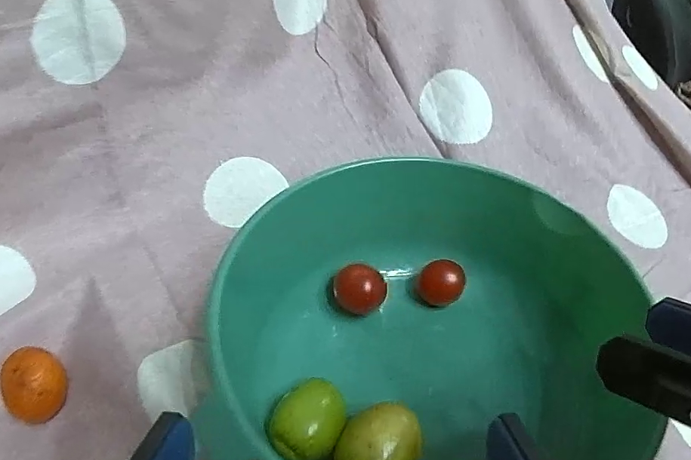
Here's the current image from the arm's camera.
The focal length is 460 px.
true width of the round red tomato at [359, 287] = 2.9cm
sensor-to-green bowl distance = 25.4cm
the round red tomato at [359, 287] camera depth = 25.0cm
